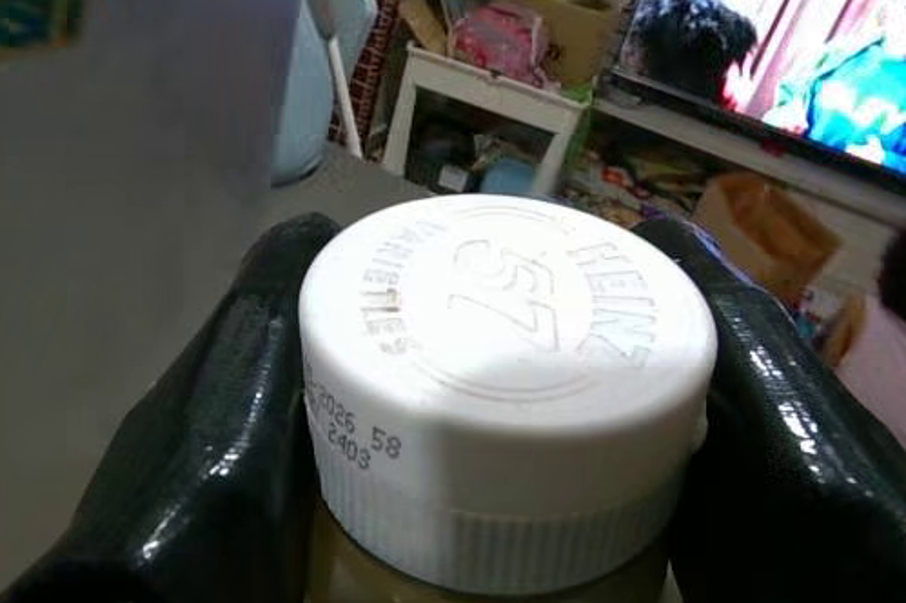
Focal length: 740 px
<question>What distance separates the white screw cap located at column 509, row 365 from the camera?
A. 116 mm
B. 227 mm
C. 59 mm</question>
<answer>C</answer>
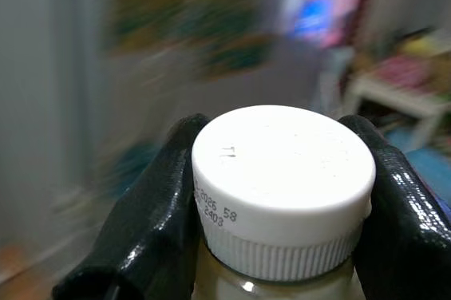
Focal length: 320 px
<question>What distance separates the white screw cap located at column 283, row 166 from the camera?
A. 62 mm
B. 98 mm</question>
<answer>A</answer>
